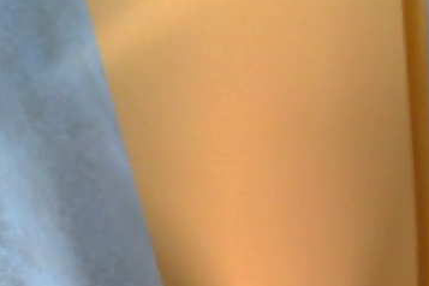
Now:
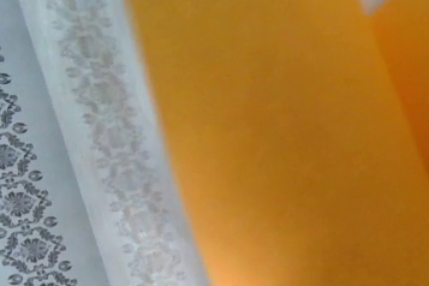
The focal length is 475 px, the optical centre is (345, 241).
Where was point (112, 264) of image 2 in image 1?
out of view
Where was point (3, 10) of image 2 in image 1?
out of view
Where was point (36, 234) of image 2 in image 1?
out of view
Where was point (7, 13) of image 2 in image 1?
out of view
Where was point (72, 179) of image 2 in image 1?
out of view
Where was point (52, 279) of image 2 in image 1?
out of view
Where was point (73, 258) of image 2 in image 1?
out of view
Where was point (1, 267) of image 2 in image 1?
out of view
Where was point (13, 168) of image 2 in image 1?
out of view
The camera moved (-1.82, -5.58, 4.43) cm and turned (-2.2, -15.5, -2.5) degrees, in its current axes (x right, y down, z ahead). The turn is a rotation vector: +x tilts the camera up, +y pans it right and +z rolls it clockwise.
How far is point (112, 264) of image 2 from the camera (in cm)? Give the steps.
Match in image 1: out of view, so can't triangulate
Depth by eye ≈ 48.0 cm
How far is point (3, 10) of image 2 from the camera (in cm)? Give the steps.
Match in image 1: out of view, so can't triangulate
Depth by eye ≈ 55.9 cm
